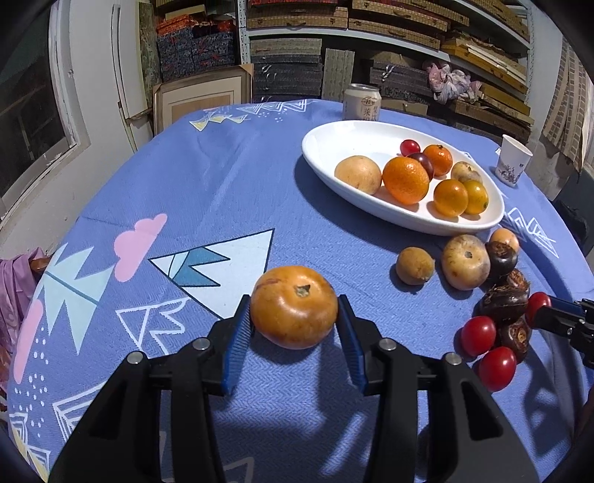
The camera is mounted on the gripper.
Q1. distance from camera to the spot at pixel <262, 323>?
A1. 99 millimetres

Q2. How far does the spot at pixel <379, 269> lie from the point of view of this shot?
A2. 162 millimetres

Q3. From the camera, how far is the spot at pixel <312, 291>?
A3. 103 millimetres

